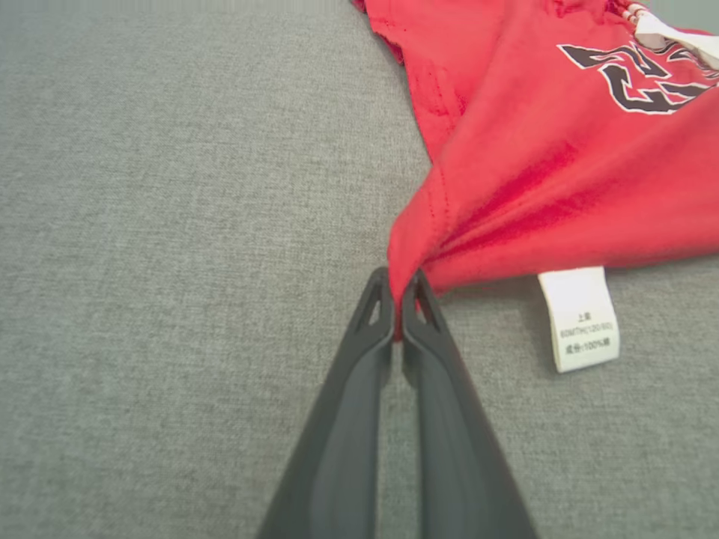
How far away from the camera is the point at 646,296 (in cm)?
13.2

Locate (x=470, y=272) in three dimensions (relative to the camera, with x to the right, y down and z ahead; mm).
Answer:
(38, 1, 123)

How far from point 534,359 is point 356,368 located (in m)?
0.08

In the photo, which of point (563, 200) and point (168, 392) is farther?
point (563, 200)

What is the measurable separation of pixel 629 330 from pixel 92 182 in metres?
0.22

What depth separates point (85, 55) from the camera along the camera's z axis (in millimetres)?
210

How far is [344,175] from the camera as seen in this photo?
15.8 cm

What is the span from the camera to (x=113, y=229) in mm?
140

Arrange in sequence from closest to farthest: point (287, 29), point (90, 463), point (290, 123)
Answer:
point (90, 463) < point (290, 123) < point (287, 29)

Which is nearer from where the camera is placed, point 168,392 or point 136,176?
point 168,392

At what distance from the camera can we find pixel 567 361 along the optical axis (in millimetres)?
113

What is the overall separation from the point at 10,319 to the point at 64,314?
0.02 m

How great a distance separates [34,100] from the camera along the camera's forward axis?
0.600 feet

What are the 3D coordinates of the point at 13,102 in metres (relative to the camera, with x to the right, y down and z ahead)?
(-0.172, -0.083, 0.182)

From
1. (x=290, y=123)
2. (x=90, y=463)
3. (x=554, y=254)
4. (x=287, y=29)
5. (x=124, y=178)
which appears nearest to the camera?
(x=90, y=463)

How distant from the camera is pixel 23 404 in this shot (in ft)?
0.36

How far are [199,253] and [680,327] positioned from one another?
0.589 feet

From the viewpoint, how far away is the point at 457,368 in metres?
0.07

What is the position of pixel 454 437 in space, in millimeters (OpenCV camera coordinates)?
(16, 29, 61)

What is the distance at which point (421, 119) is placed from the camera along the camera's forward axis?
0.583ft

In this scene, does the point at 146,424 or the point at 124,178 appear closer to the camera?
the point at 146,424

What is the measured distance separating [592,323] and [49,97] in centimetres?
26.4

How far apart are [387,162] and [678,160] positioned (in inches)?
5.95
